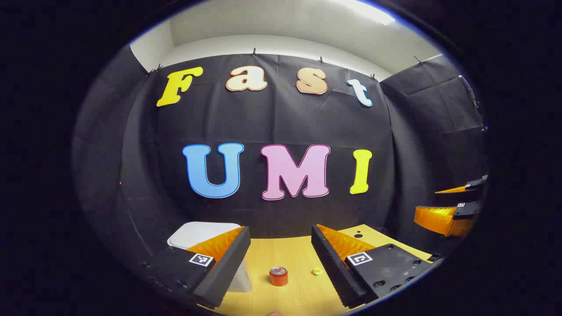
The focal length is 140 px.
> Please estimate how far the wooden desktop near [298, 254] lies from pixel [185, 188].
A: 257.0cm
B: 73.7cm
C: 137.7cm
B
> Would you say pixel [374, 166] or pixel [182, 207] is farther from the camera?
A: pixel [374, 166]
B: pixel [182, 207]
A
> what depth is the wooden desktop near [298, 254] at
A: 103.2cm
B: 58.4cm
B
